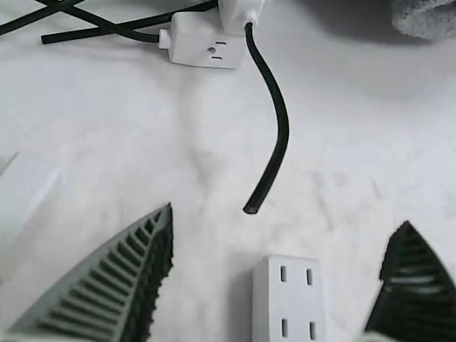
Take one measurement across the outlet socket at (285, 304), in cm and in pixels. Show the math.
Real size ≈ 3.1 cm
Endpoints: (252, 304), (325, 304)
Size in pixels = 325 − 252 = 73 px
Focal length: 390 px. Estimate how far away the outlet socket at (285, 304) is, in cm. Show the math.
Distance = focal length × real size ÷ size in pixels = 390 × 3.1 ÷ 73 = 16.6 cm
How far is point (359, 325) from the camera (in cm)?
18.5
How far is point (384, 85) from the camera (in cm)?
28.3
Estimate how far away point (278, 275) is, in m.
0.170
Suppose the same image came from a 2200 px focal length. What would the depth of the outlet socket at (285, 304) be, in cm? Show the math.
Distance = focal length × real size ÷ size in pixels = 2200 × 3.1 ÷ 73 = 93.4 cm
